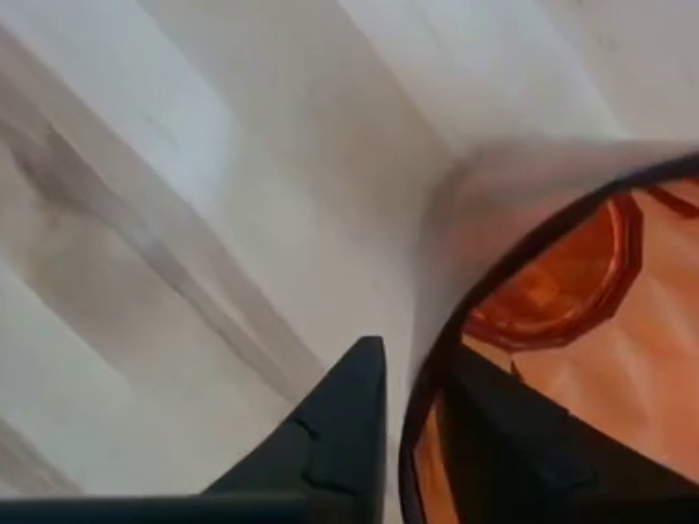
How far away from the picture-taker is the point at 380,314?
0.200 meters

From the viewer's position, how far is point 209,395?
8.25 inches

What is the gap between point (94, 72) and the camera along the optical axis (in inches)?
7.06

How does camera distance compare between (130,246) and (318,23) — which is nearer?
(318,23)

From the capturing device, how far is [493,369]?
0.301 ft

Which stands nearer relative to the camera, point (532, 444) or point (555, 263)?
point (532, 444)

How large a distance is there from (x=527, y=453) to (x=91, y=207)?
16.4 centimetres

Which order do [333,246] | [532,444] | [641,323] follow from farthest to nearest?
[333,246], [641,323], [532,444]

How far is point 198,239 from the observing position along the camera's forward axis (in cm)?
19.4

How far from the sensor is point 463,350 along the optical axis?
97 millimetres

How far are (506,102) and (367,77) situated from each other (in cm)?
4.2

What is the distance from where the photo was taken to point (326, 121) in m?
0.182

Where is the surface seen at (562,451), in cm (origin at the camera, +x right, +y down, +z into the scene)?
(2.4, 2.1, 6.7)

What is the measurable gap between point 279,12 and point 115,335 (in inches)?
4.53

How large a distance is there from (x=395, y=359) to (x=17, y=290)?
125mm

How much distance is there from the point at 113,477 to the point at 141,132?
0.123m

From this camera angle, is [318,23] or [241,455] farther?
[241,455]

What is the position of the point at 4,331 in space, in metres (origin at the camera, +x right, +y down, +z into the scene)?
(-0.114, 0.023, 0.204)

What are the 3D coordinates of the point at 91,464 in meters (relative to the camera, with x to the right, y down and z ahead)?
(-0.092, 0.072, 0.219)

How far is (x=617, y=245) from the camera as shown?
0.590 ft

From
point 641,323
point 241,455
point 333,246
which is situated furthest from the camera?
point 241,455

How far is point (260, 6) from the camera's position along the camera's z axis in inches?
6.82

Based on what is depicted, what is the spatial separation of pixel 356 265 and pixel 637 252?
0.084m
